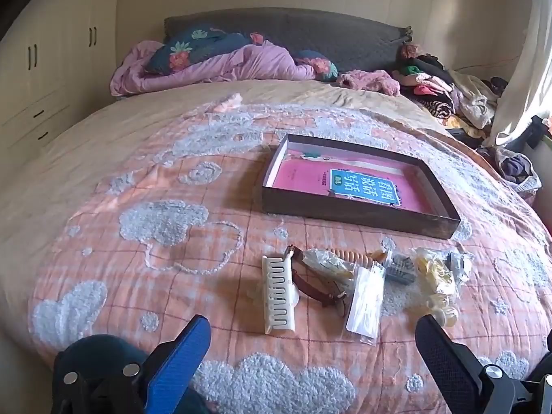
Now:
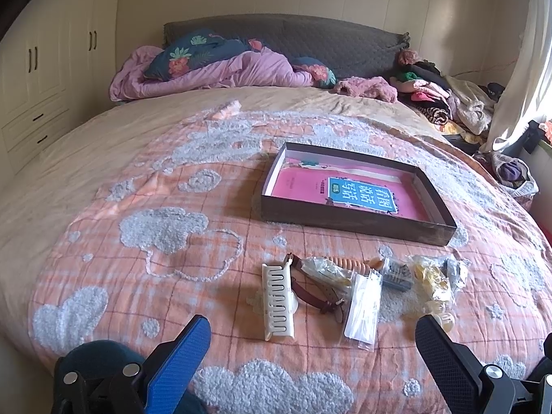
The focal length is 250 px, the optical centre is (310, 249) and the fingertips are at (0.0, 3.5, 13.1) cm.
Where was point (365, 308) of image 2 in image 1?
[368, 301]
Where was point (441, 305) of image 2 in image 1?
[444, 299]
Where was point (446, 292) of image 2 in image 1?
[450, 285]
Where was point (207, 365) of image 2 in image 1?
[206, 359]
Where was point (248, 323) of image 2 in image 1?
[248, 316]
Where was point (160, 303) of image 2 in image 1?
[159, 296]
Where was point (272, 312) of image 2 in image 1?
[272, 305]
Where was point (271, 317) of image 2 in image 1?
[272, 310]
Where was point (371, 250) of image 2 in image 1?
[374, 243]
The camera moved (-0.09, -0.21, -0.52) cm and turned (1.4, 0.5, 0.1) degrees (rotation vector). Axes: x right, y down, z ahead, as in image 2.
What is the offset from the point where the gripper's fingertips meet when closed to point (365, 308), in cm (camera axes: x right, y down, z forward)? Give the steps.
In image 1: (368, 301)
Lens distortion: small
With the camera's turn undone = (368, 301) rotated by (-1.4, -0.5, -0.1) degrees = (366, 307)
Shift in x = 366 - 365 = 1 px, too small to triangulate
Estimated depth ≈ 25.2 cm
Right of the camera ≈ 5.7 cm
Down from the camera ≈ 6.1 cm
From the fingertips = (right, down, depth) - fingertips = (5.7, 6.1, 25.2) - (0.0, 3.5, 13.1) = (5.7, 2.6, 12.1) cm
Between the fingers? no
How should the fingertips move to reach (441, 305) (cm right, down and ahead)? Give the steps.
In image 1: (444, 299)
Lens distortion: too large to triangulate
Estimated depth ≈ 26.3 cm
Right of the camera ≈ 15.5 cm
Down from the camera ≈ 6.6 cm
From the fingertips = (right, down, depth) - fingertips = (15.5, 6.6, 26.3) - (0.0, 3.5, 13.1) = (15.5, 3.1, 13.2) cm
Between the fingers? no
